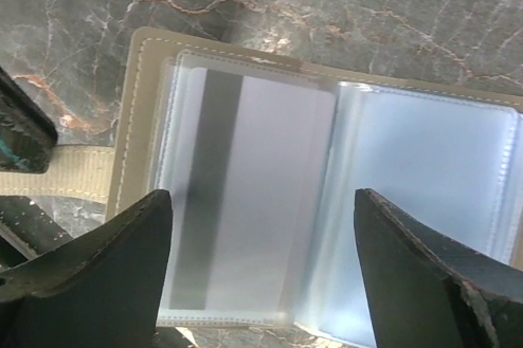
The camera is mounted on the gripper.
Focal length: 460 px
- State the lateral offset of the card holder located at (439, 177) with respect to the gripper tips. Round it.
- 6 centimetres right
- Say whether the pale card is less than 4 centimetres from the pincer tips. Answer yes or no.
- Yes
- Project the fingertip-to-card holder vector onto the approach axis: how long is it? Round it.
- Approx. 1 centimetre
